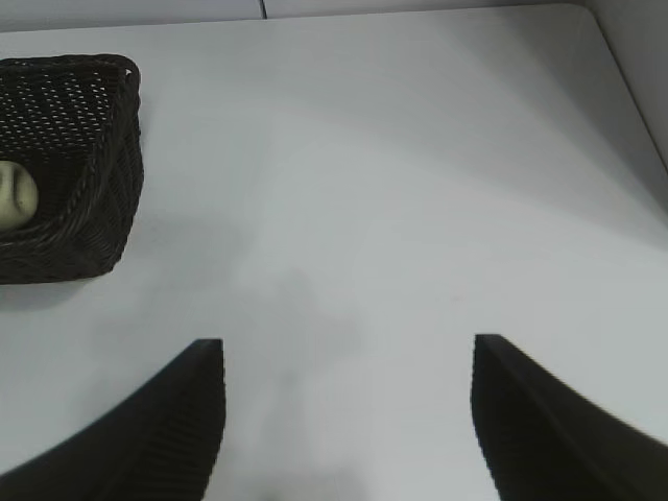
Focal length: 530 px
point [612, 189] observed depth ... 45.5 cm.
point [337, 323] distance from viewpoint ... 37.9 cm.
3D distance between point [88, 115] and point [582, 71] ... 50.2 cm.
distance between point [612, 189] and point [324, 101] ... 28.3 cm.
